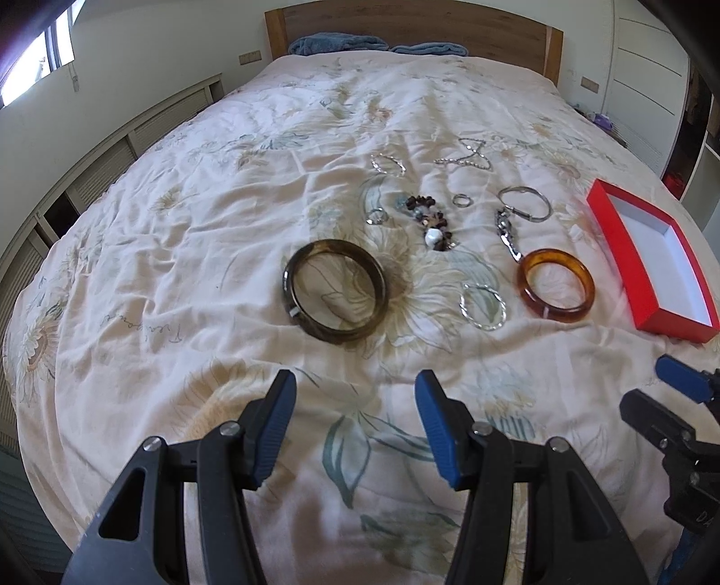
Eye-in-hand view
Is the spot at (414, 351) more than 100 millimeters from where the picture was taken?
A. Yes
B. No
A. Yes

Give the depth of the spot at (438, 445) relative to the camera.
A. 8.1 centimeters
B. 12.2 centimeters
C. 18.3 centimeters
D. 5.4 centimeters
A. 8.1 centimeters

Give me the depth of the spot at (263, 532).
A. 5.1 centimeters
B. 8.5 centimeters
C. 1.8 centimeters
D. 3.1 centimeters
B. 8.5 centimeters

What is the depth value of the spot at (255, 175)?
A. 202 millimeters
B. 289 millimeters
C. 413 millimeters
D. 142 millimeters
B. 289 millimeters

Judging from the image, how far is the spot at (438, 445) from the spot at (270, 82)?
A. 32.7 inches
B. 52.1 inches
B. 52.1 inches

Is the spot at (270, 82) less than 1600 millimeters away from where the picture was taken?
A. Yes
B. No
A. Yes

